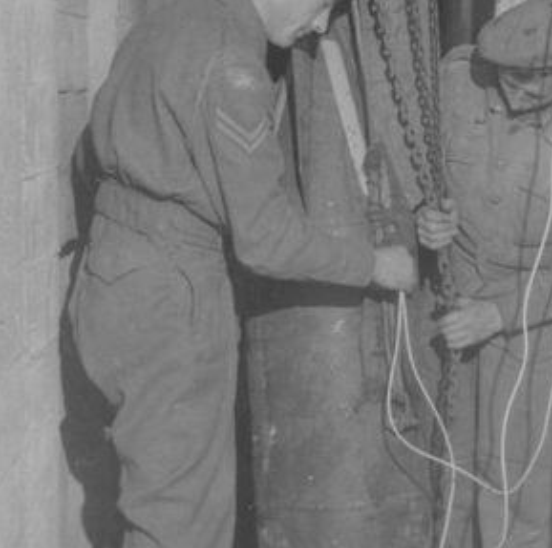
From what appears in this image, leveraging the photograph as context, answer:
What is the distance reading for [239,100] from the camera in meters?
3.68

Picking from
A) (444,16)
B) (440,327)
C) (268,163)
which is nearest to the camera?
(268,163)

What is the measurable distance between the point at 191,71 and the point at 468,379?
4.76 ft

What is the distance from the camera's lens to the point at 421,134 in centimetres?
444

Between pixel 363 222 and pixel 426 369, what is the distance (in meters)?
0.64

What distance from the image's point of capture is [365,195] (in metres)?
4.26

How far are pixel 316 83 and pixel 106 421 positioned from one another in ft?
3.61

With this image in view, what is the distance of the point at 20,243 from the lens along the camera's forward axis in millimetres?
3158

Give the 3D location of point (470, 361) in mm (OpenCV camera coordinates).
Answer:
(582, 263, 4657)

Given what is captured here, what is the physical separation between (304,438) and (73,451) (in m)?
0.63

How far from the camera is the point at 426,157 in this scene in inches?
163

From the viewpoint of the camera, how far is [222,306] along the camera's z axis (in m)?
3.90

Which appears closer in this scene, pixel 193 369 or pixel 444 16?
pixel 193 369

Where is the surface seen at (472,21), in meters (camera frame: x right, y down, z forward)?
(0.77, -0.99, 6.11)

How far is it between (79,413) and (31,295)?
1065mm

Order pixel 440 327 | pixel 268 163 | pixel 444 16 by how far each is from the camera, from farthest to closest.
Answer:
pixel 444 16 > pixel 440 327 > pixel 268 163

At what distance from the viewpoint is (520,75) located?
14.1ft

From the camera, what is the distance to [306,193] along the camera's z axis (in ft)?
14.1

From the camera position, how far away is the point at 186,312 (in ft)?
12.6

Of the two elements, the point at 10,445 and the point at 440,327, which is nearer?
the point at 10,445

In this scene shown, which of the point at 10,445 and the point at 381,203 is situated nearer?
the point at 10,445

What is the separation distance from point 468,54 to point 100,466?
5.26ft

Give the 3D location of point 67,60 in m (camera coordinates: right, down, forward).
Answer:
(-0.51, -0.52, 3.92)
